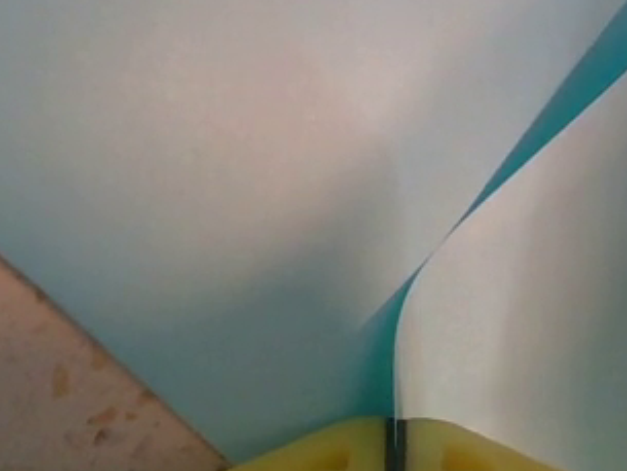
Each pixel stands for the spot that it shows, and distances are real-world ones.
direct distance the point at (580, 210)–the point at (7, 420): 7.1 cm.
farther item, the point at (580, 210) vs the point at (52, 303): The point at (580, 210).
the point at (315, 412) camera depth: 9.3 cm.
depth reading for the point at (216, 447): 8.8 cm.
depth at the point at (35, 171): 7.4 cm.
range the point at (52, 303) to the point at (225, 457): 2.6 cm.
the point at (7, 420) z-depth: 7.9 cm.
